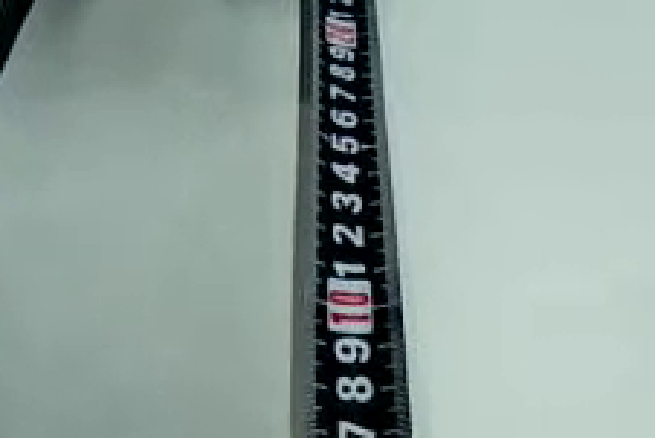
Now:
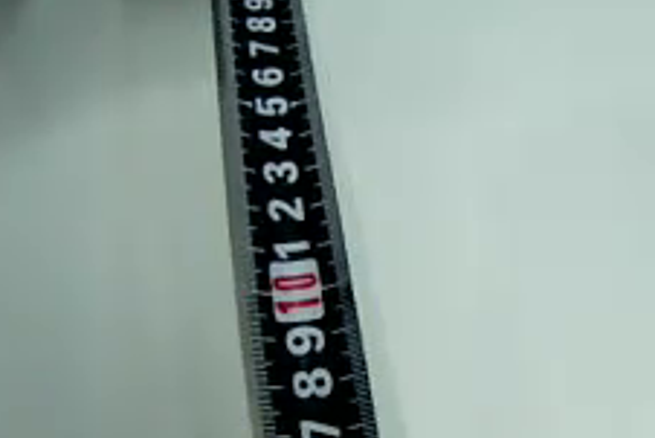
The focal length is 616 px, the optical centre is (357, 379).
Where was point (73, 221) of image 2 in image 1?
[160, 157]
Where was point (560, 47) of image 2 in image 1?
[594, 73]
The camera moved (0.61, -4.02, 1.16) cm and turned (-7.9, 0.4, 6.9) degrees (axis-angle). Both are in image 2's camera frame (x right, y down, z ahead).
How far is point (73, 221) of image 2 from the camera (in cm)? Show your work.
Match in image 1: (160, 157)
Lens distortion: too large to triangulate
Depth ≈ 14.9 cm
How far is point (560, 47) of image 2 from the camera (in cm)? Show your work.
Match in image 1: (594, 73)
Lens distortion: too large to triangulate
Depth ≈ 14.9 cm
